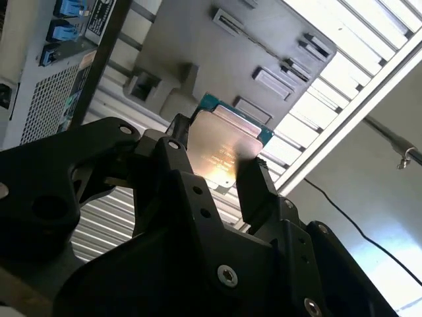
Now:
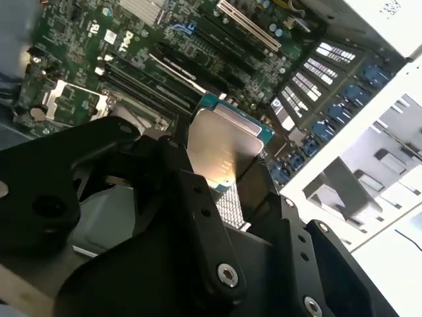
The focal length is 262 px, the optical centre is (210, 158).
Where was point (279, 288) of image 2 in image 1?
on the gripper
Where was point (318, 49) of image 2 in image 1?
out of view
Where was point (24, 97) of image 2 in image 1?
out of view
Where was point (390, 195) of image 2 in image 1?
[287, 132]
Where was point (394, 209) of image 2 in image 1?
[296, 151]
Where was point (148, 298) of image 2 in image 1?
on the gripper
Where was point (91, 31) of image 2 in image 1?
out of view
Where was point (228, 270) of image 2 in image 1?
on the gripper
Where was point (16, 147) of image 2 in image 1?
on the gripper
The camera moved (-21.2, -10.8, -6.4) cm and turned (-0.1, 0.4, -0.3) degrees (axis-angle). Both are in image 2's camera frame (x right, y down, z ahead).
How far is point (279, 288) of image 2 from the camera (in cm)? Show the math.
Match in image 1: it moves with the camera, so can't triangulate
Estimated depth ≈ 7.3 cm
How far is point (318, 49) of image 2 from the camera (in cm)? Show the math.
Match in image 1: out of view, so can't triangulate
Estimated depth ≈ 30.1 cm
